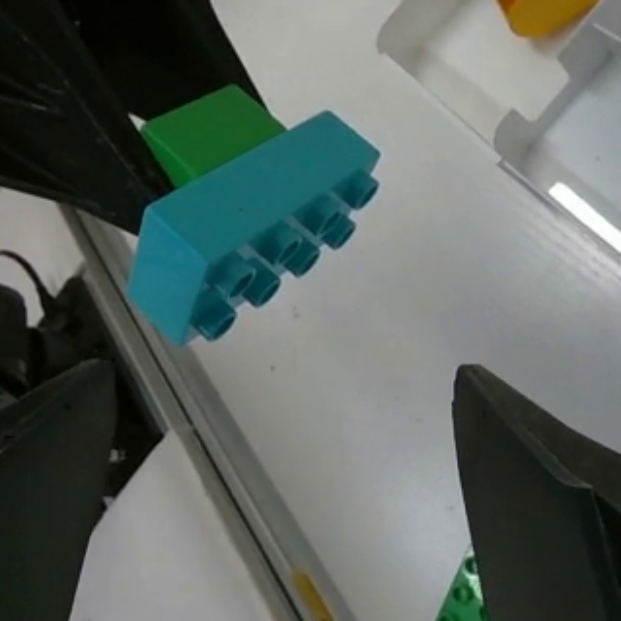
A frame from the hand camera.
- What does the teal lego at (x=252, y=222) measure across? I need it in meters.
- 0.030 m
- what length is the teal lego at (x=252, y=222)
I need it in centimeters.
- 6.8 cm
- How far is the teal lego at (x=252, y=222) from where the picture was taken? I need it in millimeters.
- 163 mm
